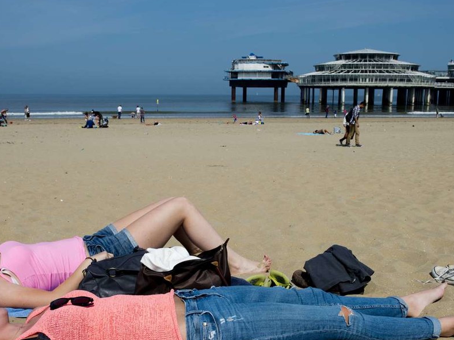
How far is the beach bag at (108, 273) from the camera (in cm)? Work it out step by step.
Endpoints: (78, 289), (145, 251)
Actual size ~ 41.1 cm
Size in pixels = sqrt((145 - 78)**2 + (289 - 251)**2) = 77 px
Focal length ~ 450 px
Depth = focal length * actual size / size in pixels = 450 * 41.1 / 77 = 240.2 cm
